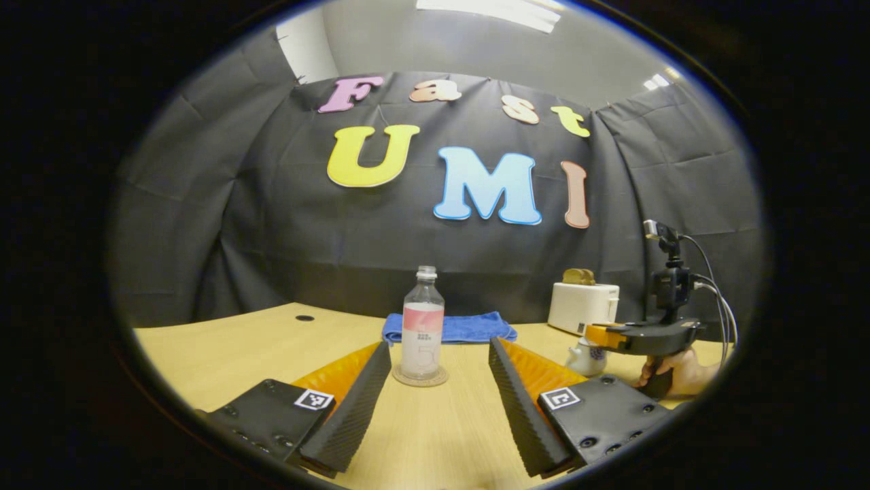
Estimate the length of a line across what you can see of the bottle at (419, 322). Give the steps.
Real span ≈ 5.8 cm
Edge pixels: (403, 321), (443, 324)
Span in pixels = sqrt((443 - 403)^2 + (324 - 321)^2) = 40 px
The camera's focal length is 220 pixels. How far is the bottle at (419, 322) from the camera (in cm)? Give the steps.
Depth = focal length * real span / span in pixels = 220 * 5.8 / 40 = 31.9 cm
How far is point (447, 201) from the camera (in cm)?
67.9
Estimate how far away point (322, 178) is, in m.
0.656
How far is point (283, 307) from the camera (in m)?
0.573
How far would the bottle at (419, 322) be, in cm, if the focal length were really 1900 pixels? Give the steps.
Depth = focal length * real span / span in pixels = 1900 * 5.8 / 40 = 275.5 cm
